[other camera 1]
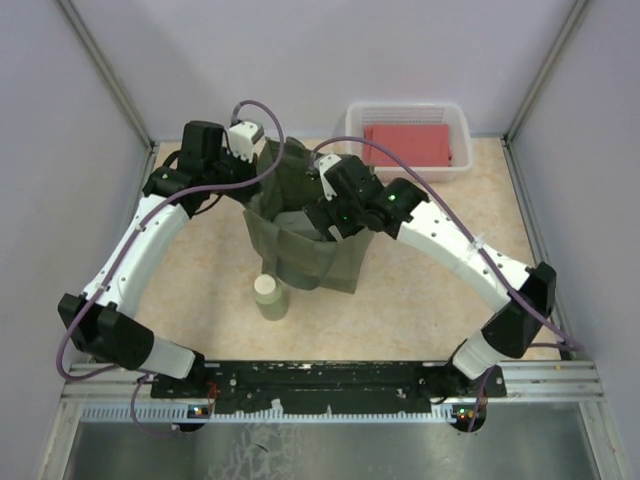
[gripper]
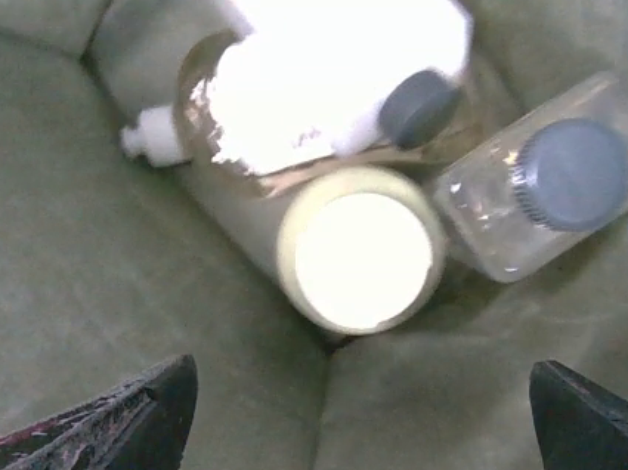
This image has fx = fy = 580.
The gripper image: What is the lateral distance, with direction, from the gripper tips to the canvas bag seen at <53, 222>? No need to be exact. 5 in to the left
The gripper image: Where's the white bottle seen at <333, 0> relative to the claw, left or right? left
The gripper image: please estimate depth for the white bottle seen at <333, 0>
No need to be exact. approx. 10 in
